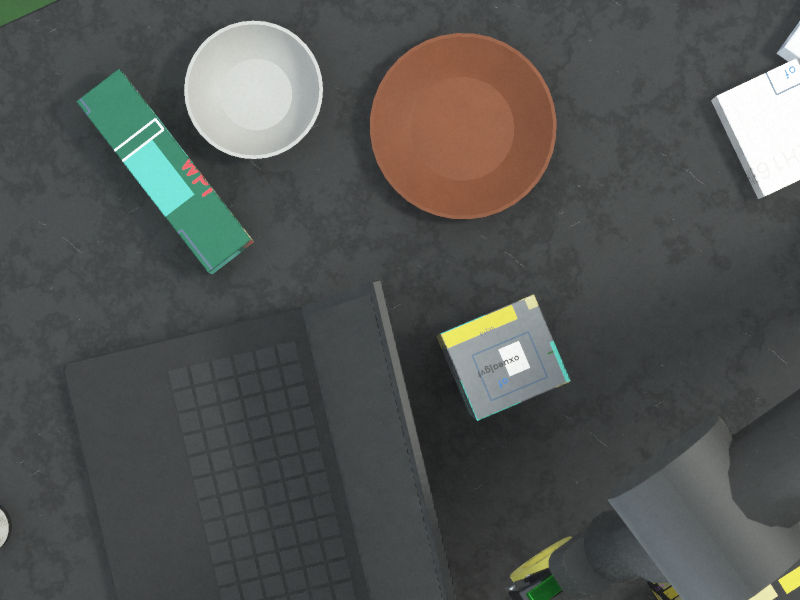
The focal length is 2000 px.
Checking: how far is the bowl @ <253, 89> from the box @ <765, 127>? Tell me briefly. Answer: The 3D distance between the bowl @ <253, 89> and the box @ <765, 127> comes to 0.44 m.
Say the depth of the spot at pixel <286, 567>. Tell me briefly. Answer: The distance between the lens and the spot at pixel <286, 567> is 1.70 m.
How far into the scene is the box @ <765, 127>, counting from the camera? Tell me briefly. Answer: The distance from the camera to the box @ <765, 127> is 1.69 m.
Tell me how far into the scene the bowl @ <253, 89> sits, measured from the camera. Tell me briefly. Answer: From where the picture was taken, the bowl @ <253, 89> is about 1.72 m away.
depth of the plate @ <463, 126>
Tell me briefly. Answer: Relative to the camera, the plate @ <463, 126> sits at a depth of 1.72 m.
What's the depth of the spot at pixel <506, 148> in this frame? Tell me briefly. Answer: The estimated depth of the spot at pixel <506, 148> from the camera is 1.72 m.
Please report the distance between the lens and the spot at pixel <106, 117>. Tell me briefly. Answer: Along the camera's viewing axis, the spot at pixel <106, 117> is 1.68 m out.
